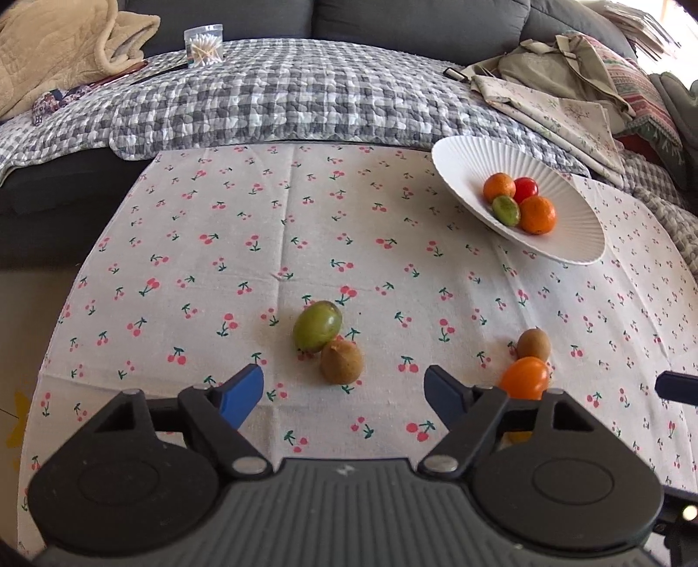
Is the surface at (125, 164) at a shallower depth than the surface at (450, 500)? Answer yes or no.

no

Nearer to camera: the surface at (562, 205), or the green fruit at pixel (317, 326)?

the green fruit at pixel (317, 326)

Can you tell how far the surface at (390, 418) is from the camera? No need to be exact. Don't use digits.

nineteen centimetres

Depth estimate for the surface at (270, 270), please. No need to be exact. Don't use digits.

twenty-five centimetres

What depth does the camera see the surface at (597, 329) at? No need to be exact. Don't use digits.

twenty-four centimetres

